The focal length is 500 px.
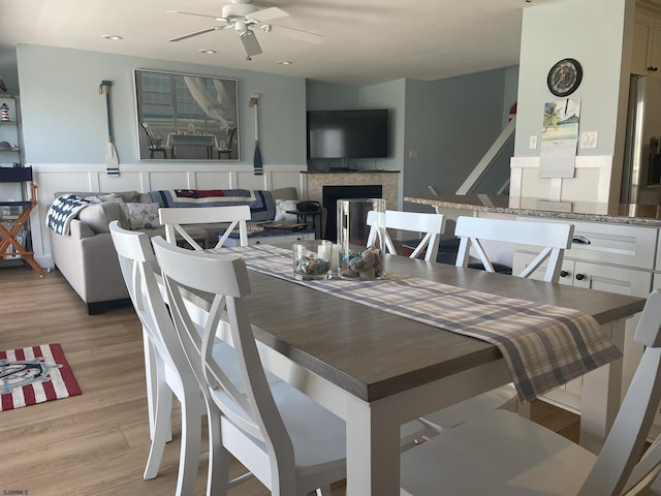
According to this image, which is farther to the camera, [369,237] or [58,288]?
[58,288]

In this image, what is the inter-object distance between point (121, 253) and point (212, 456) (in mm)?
649

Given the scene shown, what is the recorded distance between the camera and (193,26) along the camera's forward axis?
464 cm

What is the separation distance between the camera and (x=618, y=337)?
123 cm

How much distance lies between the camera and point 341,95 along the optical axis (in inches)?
307

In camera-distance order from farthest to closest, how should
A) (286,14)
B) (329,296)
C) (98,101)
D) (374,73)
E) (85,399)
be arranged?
(374,73), (98,101), (286,14), (85,399), (329,296)

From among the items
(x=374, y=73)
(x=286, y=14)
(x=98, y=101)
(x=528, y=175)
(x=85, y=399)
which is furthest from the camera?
(x=374, y=73)

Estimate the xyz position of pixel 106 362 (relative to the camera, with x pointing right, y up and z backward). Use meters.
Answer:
(-1.28, -0.65, -2.85)

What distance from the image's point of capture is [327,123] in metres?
7.31

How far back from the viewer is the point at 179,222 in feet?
7.44

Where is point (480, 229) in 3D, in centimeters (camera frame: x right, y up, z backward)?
(55, 7, -183)

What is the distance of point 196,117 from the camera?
20.7 ft

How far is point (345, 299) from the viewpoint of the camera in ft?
4.26

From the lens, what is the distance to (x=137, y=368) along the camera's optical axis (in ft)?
9.09

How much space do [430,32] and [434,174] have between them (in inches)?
120

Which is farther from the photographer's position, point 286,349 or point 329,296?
point 329,296

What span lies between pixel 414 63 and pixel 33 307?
485 cm

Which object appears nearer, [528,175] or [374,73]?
[528,175]

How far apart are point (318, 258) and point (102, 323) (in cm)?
262

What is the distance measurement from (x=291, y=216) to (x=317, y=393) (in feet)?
17.7

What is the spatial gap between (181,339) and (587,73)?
3844mm

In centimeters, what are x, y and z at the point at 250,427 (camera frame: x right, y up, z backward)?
(-17, -39, -109)

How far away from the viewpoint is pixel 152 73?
596cm
